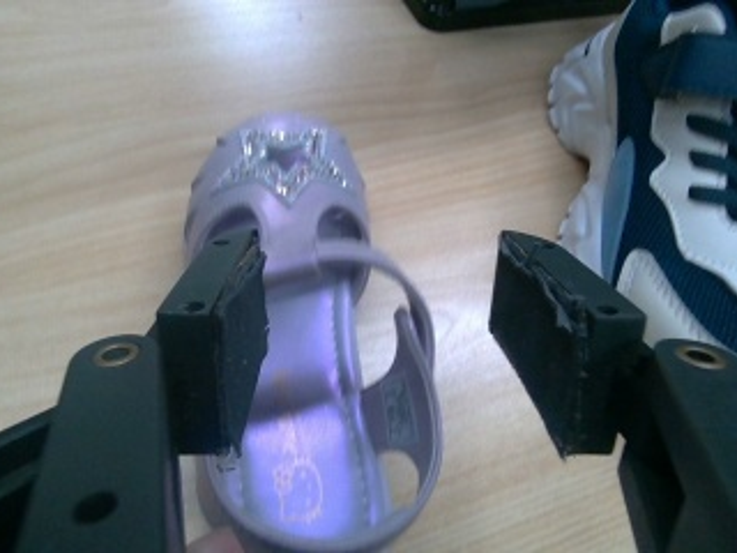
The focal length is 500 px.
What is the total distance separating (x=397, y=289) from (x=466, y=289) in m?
0.030

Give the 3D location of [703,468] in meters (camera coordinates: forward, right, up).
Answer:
(0.056, 0.037, -0.021)

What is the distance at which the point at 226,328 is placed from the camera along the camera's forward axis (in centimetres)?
7.9

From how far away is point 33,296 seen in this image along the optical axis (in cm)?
18.3

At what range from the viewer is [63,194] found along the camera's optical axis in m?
0.208

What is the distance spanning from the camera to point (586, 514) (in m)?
0.176

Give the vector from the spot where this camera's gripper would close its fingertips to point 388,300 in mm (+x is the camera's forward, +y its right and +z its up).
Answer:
(100, 8, -15)

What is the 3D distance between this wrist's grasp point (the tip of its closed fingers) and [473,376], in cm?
10.6

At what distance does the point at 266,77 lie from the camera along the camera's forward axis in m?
0.266

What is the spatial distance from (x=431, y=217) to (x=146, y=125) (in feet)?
0.470

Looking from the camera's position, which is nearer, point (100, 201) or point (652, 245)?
point (652, 245)

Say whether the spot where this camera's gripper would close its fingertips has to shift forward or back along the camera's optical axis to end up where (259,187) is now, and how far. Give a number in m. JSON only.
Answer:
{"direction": "forward", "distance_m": 0.052}

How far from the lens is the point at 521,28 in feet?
1.076

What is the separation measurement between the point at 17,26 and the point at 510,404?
30.9 cm

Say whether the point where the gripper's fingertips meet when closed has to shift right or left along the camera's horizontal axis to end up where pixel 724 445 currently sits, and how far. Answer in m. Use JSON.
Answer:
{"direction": "right", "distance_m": 0.040}

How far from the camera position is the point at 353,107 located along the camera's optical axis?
0.264m

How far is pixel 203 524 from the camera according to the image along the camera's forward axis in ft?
0.501

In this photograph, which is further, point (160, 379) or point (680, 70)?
point (680, 70)

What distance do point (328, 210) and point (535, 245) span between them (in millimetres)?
73

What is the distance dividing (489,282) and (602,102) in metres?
0.108

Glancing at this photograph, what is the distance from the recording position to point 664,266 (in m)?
0.181

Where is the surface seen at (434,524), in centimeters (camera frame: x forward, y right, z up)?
(16.6, 2.2, -8.2)

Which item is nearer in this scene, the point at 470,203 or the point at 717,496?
the point at 717,496

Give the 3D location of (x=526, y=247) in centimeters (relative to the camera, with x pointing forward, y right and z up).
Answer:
(10.4, 3.2, 0.6)

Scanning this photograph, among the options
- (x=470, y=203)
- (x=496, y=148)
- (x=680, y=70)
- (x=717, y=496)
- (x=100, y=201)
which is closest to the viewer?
(x=717, y=496)

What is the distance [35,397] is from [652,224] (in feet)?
0.743

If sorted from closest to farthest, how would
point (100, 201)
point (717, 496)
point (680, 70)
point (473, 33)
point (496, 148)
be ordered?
point (717, 496) < point (680, 70) < point (100, 201) < point (496, 148) < point (473, 33)
